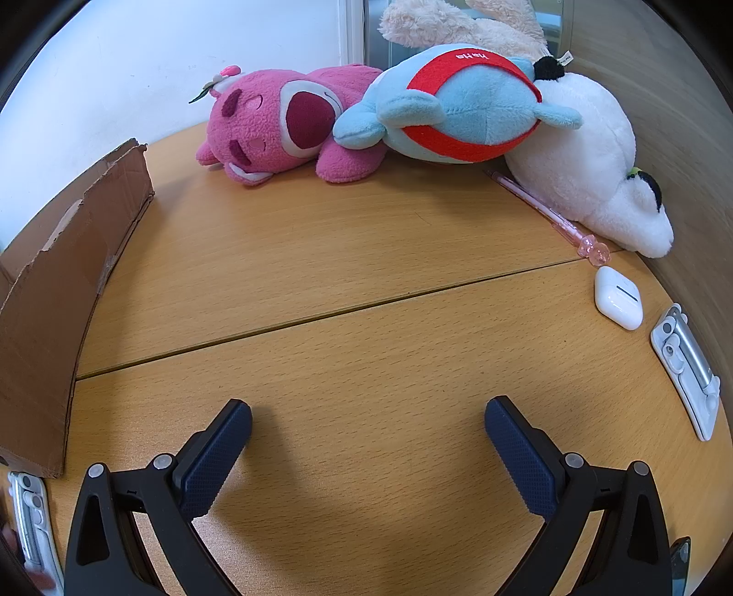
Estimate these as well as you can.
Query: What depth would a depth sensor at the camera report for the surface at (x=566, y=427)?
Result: about 4.5 inches
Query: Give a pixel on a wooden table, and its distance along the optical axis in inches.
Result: (x=366, y=284), 6.8 inches
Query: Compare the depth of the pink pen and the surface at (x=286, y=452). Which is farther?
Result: the pink pen
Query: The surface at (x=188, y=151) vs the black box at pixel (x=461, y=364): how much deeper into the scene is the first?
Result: not visible
